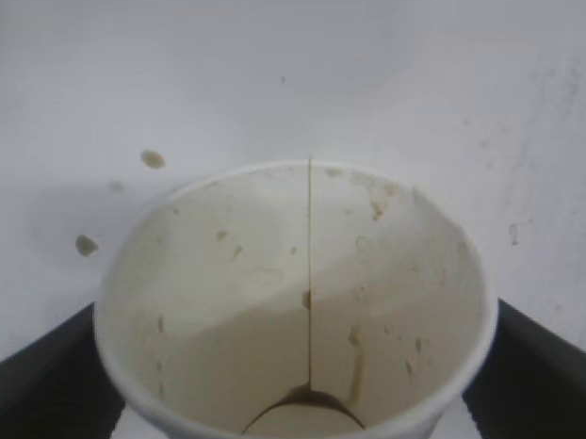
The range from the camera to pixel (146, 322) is 0.113m.
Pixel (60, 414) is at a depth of 0.086m.
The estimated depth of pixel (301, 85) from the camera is 0.152m.
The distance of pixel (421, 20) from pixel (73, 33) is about 0.105m.
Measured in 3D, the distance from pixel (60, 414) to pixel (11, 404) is 0.016m.
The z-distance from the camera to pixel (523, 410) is 0.091m.
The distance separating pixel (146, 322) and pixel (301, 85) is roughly 0.084m.
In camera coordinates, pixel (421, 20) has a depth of 0.140m.
